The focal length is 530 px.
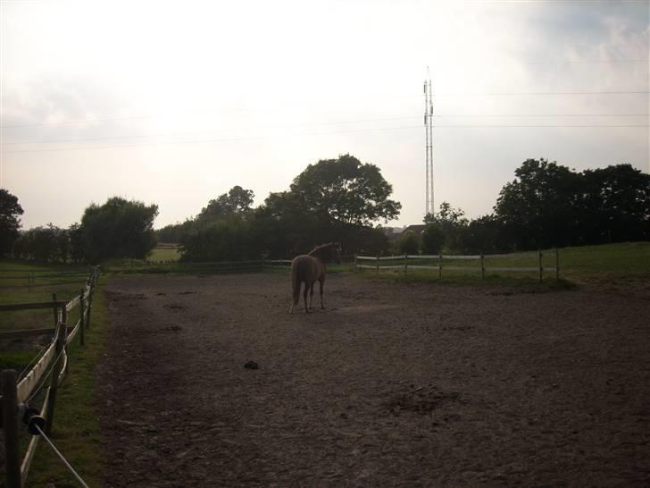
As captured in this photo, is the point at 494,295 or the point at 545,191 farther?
the point at 545,191

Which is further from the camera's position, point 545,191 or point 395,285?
point 545,191

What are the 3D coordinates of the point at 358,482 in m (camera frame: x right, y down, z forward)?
(0.26, 1.86, 4.12)

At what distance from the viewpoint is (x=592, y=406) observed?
565 centimetres

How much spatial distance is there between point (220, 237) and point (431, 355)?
41.8 metres

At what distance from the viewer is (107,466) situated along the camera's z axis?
455 cm

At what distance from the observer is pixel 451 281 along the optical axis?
22.2 metres

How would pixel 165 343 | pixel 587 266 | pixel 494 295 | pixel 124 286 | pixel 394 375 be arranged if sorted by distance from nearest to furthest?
pixel 394 375 → pixel 165 343 → pixel 494 295 → pixel 587 266 → pixel 124 286

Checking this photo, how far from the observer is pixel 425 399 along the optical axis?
6.24 meters

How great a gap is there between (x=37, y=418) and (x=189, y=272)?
39921mm

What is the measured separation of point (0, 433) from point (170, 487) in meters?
2.31

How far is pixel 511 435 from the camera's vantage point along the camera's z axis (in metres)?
4.93

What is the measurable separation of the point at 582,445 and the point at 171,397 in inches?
186

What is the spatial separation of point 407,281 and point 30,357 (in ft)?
59.9

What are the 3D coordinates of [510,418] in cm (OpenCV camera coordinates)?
(190, 179, 540)

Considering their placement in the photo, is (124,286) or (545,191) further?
(545,191)

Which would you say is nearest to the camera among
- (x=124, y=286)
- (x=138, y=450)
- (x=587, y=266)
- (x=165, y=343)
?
(x=138, y=450)

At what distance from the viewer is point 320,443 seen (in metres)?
4.98

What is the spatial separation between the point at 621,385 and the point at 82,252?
160 feet

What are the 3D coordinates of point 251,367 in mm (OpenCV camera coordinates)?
(-1147, 1926, 8211)

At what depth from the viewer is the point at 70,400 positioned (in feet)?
21.1

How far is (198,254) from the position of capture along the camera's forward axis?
49.0 m

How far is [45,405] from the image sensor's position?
4914 mm
